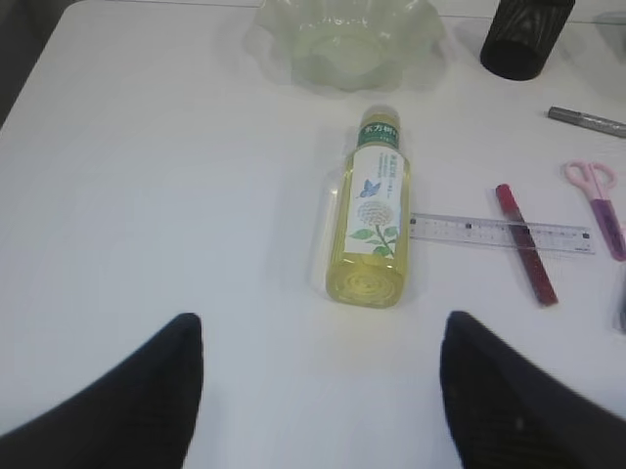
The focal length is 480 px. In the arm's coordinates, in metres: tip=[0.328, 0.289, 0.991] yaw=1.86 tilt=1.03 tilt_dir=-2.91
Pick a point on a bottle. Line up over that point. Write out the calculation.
Bottle: pixel (368, 266)
Going straight down, the gripper lands: below the picture
Offset right in the picture ≈ 0.054 m
Offset up in the picture ≈ 0.140 m
Picture right, in the arm's axes = (cos(yaw), sin(yaw)) = (cos(1.86), sin(1.86)) = (-0.285, 0.958)
Picture up, in the arm's axes = (-sin(yaw), cos(yaw)) = (-0.958, -0.285)
Move = offset right × picture right + offset up × picture up = 0.054 × (-0.285, 0.958) + 0.140 × (-0.958, -0.285) = (-0.150, 0.012) m
Target = tip + move = (0.328, 0.289) + (-0.150, 0.012) = (0.178, 0.301) m
Distance to move = √((-0.150)² + 0.012²) = 0.150 m
Lined up before moving (within 0.02 m)? 0.150 ≥ 0.02, so no
